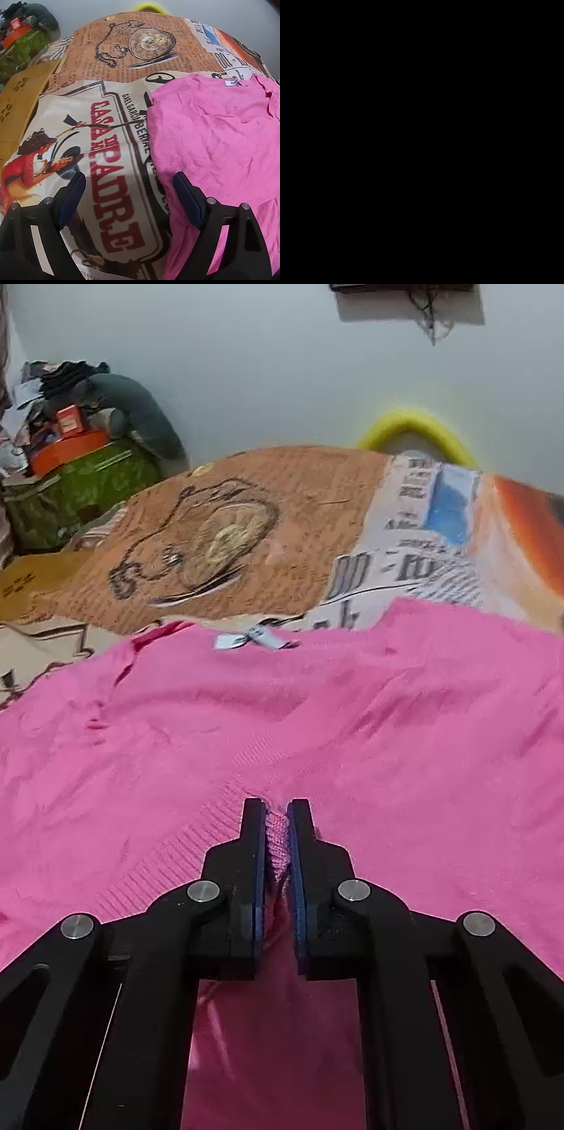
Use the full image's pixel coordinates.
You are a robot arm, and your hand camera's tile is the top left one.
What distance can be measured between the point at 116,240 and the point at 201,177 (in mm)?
96

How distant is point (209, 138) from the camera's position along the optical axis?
0.415 feet

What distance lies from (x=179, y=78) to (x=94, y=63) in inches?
7.76

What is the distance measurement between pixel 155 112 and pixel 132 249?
153 mm

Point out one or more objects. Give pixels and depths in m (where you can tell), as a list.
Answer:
- printed bedcover (108, 140): 0.175 m
- wooden board (13, 112)

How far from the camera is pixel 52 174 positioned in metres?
0.128

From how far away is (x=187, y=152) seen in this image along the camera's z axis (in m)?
0.120

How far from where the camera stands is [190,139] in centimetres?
12.9

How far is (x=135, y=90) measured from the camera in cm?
24.1

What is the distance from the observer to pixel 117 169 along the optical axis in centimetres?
13.5

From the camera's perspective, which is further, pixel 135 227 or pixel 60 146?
pixel 60 146

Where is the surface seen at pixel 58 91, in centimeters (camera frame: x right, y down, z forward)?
(-17.6, -10.7, 23.2)

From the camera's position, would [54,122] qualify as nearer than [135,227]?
No

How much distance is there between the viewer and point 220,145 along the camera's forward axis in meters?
0.117

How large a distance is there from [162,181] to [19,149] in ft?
0.796

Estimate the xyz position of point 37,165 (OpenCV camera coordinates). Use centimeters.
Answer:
(-13.8, 3.5, 13.6)

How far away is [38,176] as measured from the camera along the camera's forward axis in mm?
125

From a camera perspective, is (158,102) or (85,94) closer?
(158,102)
